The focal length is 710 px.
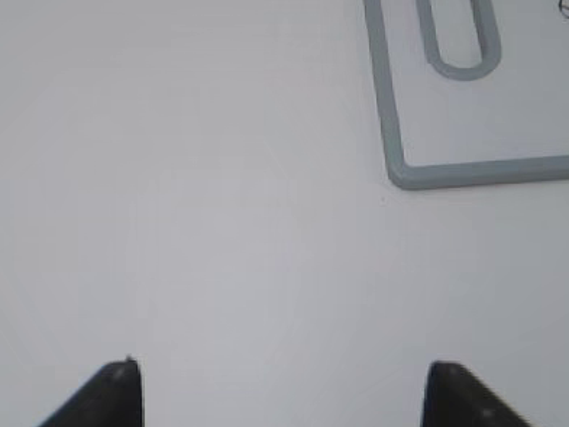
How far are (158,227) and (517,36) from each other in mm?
215

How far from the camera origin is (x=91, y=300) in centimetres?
33.7

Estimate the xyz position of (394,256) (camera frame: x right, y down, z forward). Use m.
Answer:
(0.053, 0.021, 0.342)

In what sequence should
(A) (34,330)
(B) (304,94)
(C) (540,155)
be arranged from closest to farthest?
1. (A) (34,330)
2. (C) (540,155)
3. (B) (304,94)

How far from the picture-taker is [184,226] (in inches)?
13.84

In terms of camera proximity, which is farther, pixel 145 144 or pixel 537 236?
pixel 145 144

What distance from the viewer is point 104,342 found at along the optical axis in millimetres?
328

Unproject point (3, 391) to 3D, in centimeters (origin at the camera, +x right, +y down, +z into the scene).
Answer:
(-12.7, 8.1, 32.0)

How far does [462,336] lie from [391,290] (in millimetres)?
38

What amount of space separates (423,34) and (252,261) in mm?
157

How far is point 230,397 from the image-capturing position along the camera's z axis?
31.6 cm

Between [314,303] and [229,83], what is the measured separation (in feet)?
0.434

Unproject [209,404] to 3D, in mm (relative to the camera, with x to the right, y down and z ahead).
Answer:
(-34, 85, 315)

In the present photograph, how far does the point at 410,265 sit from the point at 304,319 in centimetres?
5.7

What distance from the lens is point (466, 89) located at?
0.373 metres

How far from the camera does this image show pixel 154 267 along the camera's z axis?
34.3 cm

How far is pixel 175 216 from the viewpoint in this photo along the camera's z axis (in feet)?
1.162

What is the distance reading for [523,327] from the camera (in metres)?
0.326

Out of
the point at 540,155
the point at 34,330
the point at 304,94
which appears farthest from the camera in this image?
the point at 304,94

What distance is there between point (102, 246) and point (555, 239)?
0.719ft

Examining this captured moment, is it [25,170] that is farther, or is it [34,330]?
[25,170]

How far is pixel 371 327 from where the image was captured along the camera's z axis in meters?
0.328

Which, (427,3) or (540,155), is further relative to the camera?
(427,3)
